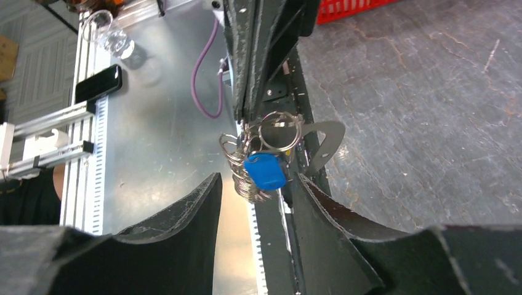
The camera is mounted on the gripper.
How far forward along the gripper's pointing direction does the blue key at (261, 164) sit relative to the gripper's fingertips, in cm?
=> ~1.6 centimetres
